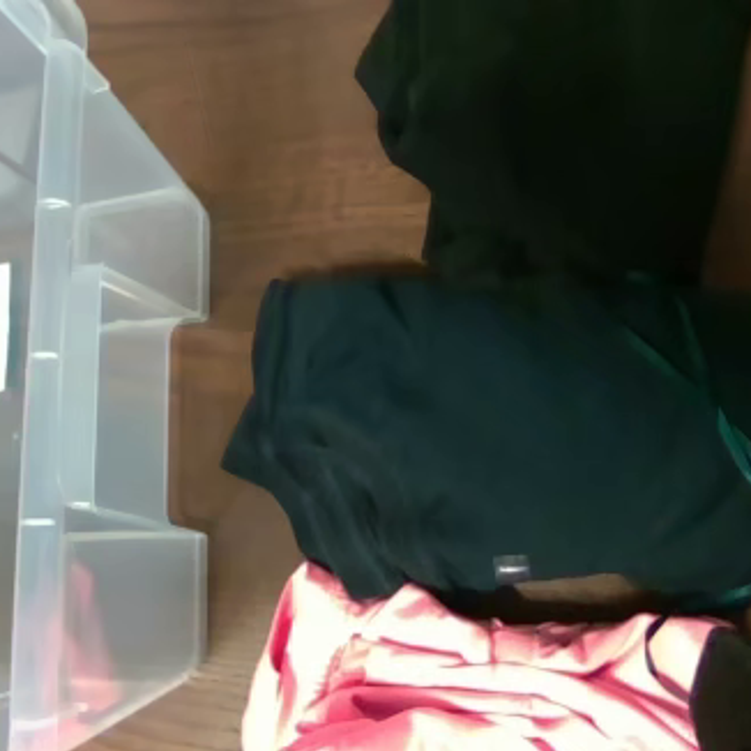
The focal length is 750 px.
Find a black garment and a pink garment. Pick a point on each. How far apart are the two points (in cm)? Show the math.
Black garment: at (556, 102), depth ≈ 26.2 cm
Pink garment: at (434, 717), depth ≈ 26.2 cm
Gap across the image ≈ 22.0 cm
Depth gap = 26.2 - 26.2 = 0.0 cm
Total distance = sqrt(gap across the image^2 + depth gap^2) = sqrt(22.0^2 + 0.0^2) = 22.0 cm
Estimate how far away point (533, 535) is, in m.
0.264
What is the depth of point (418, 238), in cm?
33.4
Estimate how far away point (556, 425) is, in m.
0.266
